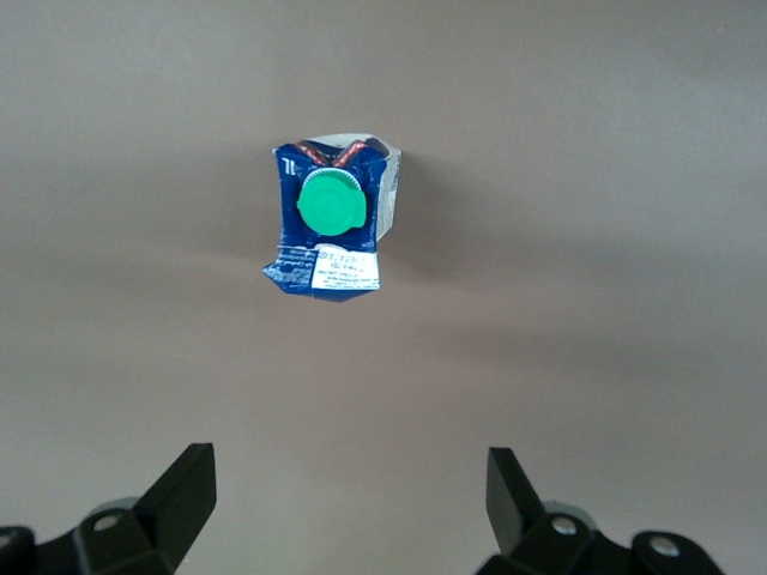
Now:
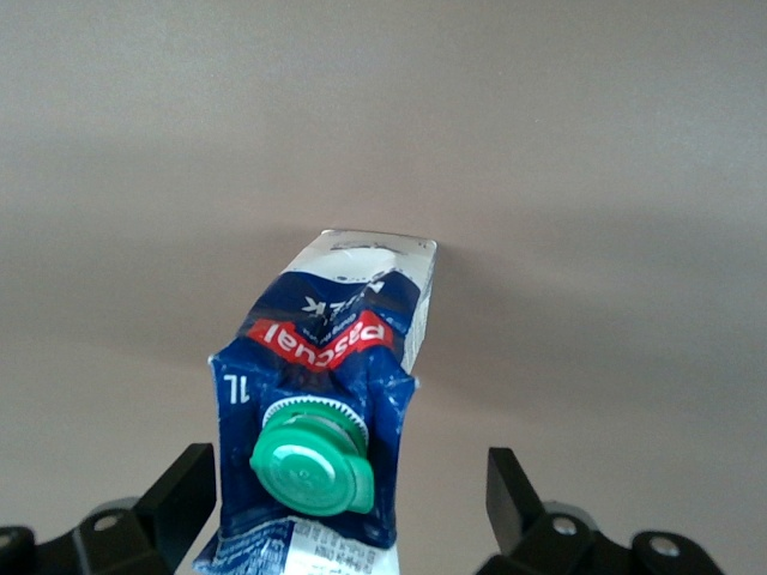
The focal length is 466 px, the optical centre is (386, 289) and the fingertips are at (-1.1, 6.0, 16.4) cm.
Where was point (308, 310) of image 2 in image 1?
[320, 154]
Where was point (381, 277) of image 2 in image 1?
[365, 140]
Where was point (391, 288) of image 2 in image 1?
[371, 142]
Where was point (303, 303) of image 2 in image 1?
[318, 149]
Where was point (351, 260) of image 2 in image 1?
[343, 137]
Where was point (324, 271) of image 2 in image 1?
[327, 140]
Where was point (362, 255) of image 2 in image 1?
[350, 135]
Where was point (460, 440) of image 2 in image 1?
[417, 306]
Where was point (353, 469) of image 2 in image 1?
[356, 198]
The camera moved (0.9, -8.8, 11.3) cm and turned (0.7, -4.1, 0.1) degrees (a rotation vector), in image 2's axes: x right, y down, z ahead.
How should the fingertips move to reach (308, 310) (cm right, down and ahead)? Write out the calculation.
In image 1: (320, 154)
Lens distortion: small
Without the rotation = (320, 154) rotated by (-0.7, 4.1, -0.1) degrees = (354, 161)
Parallax in y = 161 - 310 = -149 px
Pixels from centre = 161 - 289 = -128 px
Depth = (focal length · move down - pixels from centre · move ahead) / parallax = (466 · (-8.8) - (-128) · 11.3) / (-149) = (-4100.8 - (-1446.4)) / (-149) = -2654.4 / (-149) = 17.8 cm
Right of the camera = (x - centre x) · depth / focal length = (308 - 386) · 17.8 / 466 = -3.0 cm
Down from the camera = (y - centre y) · depth / focal length = (310 - 289) · 17.8 / 466 = 0.8 cm
From the fingertips = (right, down, depth) - fingertips = (-3.0, 0.8, 17.8) - (-1.1, 6.0, 16.4) = (-1.9, -5.2, 1.4) cm
Between the fingers? no
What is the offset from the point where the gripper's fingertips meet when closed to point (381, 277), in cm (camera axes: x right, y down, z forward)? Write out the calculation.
In image 1: (365, 140)
Lens distortion: small
Without the rotation = (365, 140) rotated by (-0.7, 4.1, -0.1) degrees = (398, 146)
Parallax in y = 146 - 277 = -131 px
Pixels from centre = 146 - 289 = -143 px
Depth = (focal length · move down - pixels from centre · move ahead) / parallax = (466 · (-8.8) - (-143) · 11.3) / (-131) = (-4100.8 - (-1615.9)) / (-131) = -2484.9 / (-131) = 19.0 cm
Right of the camera = (x - centre x) · depth / focal length = (381 - 386) · 19.0 / 466 = -0.2 cm
Down from the camera = (y - centre y) · depth / focal length = (277 - 289) · 19.0 / 466 = -0.5 cm
From the fingertips = (right, down, depth) - fingertips = (-0.2, -0.5, 19.0) - (-1.1, 6.0, 16.4) = (0.9, -6.5, 2.6) cm
Between the fingers? no
